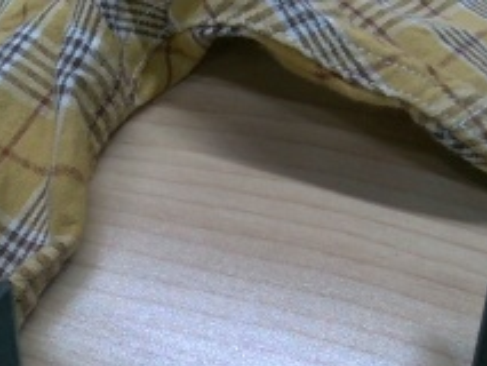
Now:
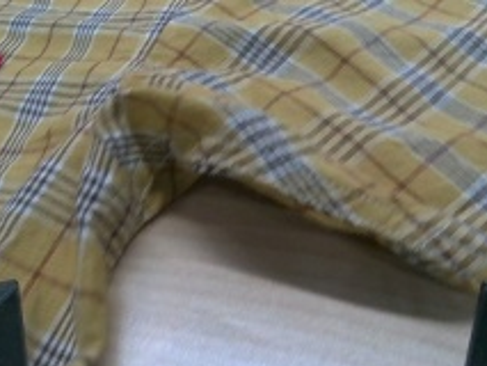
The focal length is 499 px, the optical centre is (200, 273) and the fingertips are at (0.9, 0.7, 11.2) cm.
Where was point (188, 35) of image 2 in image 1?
out of view
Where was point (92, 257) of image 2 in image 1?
[72, 129]
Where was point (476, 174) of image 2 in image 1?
out of view
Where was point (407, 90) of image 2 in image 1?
out of view
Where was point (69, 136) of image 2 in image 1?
[49, 3]
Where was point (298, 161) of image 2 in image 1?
[322, 19]
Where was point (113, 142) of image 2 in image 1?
[101, 1]
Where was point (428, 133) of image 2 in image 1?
[456, 26]
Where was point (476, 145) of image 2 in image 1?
out of view
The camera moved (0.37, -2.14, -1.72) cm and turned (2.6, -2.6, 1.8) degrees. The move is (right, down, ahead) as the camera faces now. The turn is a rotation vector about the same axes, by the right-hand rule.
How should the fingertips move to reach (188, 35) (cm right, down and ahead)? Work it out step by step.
In image 1: out of view, so can't triangulate
Depth ≈ 18.0 cm
Right of the camera = (x - centre x) · depth / focal length = (188 - 200) · 18.0 / 499 = -0.4 cm
Down from the camera = (y - centre y) · depth / focal length = (35 - 273) · 18.0 / 499 = -8.6 cm
From the fingertips = (right, down, depth) - fingertips = (-0.4, -8.6, 18.0) - (0.9, 0.7, 11.2) = (-1.3, -9.3, 6.8) cm
Would the fingertips close on that exact spot? no
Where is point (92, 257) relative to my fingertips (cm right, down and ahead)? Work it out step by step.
In image 1: (72, 129)
Lens distortion: small
With the camera's turn undone = (72, 129) rotated by (-2.6, 2.6, -1.8) degrees = (93, 158)
Shift in y = 158 - 257 = -99 px
Pixels from centre = 158 - 273 = -115 px
Depth = (focal length · move down - pixels from centre · move ahead) / shift = (499 · (-2.14) - (-115) · (-1.72)) / (-99) = (-1067.86 - 197.8) / (-99) = -1265.66 / (-99) = 12.8 cm
Right of the camera = (x - centre x) · depth / focal length = (92 - 200) · 12.8 / 499 = -2.8 cm
Down from the camera = (y - centre y) · depth / focal length = (257 - 273) · 12.8 / 499 = -0.4 cm
From the fingertips = (right, down, depth) - fingertips = (-2.8, -0.4, 12.8) - (0.9, 0.7, 11.2) = (-3.7, -1.1, 1.6) cm
Would the fingertips close on that exact spot? no
